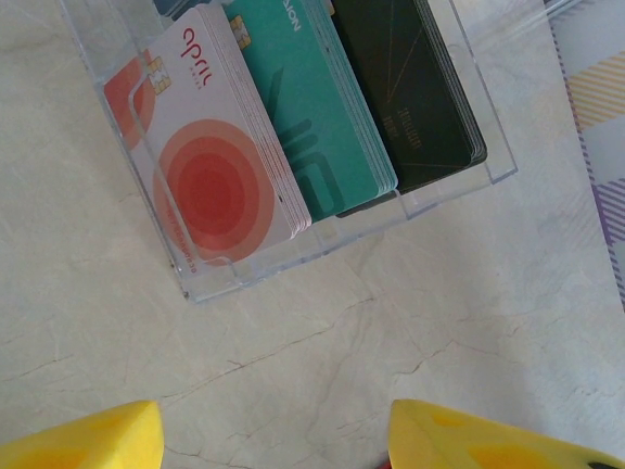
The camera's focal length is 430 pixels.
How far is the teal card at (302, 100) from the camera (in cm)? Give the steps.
True size ≈ 2.7 cm
Edge pixels: (269, 114), (337, 86)
Size in pixels = √((337 − 269)² + (114 − 86)²) = 74 px
Depth = focal length × true size / size in pixels = 430 × 2.7 / 74 = 15.7 cm
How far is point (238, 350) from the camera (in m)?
0.188
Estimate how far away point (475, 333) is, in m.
0.310
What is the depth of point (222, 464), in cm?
17.3
